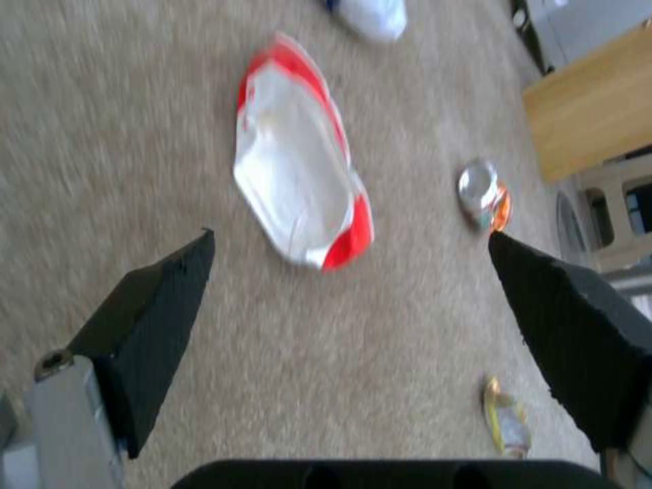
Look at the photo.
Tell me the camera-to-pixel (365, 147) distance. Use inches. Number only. 13.4
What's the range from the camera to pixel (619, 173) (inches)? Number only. 54.6
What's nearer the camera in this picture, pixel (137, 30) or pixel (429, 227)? pixel (137, 30)
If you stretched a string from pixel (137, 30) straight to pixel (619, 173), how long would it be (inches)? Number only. 71.6
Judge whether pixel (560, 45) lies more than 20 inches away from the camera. yep
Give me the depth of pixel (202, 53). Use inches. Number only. 9.1
